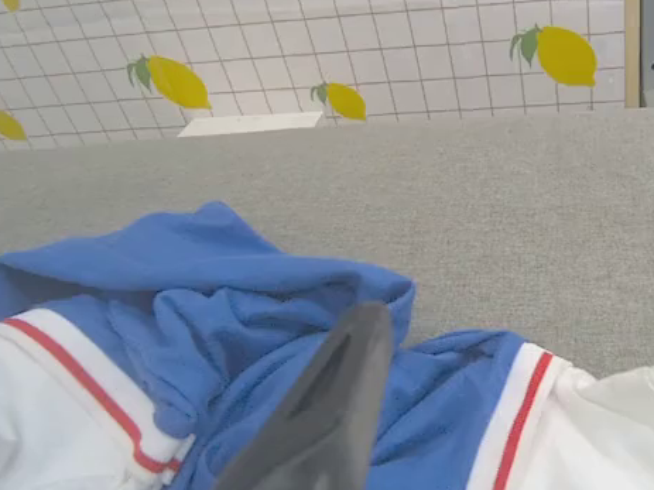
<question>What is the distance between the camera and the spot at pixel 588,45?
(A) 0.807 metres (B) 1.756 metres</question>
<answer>(A) 0.807 metres</answer>
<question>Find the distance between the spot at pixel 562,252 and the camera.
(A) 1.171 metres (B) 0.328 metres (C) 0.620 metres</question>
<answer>(B) 0.328 metres</answer>
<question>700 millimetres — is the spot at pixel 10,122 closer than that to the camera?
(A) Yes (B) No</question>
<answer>(B) No</answer>
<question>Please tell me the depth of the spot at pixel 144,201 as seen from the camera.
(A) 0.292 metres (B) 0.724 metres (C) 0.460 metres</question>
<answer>(C) 0.460 metres</answer>
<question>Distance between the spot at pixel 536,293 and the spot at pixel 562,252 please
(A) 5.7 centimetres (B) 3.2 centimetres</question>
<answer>(B) 3.2 centimetres</answer>
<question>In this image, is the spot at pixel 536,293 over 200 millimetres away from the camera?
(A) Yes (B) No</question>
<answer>(A) Yes</answer>
